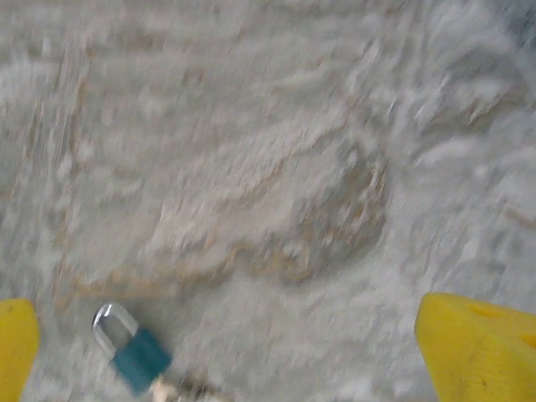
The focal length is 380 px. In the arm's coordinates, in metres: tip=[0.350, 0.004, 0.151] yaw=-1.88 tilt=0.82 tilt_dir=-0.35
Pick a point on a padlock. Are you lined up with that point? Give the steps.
Padlock: at (141, 361)
Going straight down, the gripper lands at: (217, 314)
Error right in the picture: about -0.040 m
Error up in the picture: about -0.022 m
Picture right, in the arm's axes = (cos(yaw), sin(yaw)) = (cos(-1.88), sin(-1.88)) = (-0.304, -0.953)
Picture up, in the arm's axes = (-sin(yaw), cos(yaw)) = (0.953, -0.304)
Move = error right * picture right + error up * picture up = -0.040 * (-0.304, -0.953) + (-0.022) * (0.953, -0.304) = (-0.009, 0.045) m
New position = tip + move = (0.350, 0.004) + (-0.009, 0.045) = (0.341, 0.049) m
Distance to move = sqrt((-0.009)^2 + 0.045^2) = 0.046 m
Lined up (within 0.02 m)? 0.046 >= 0.02, so no
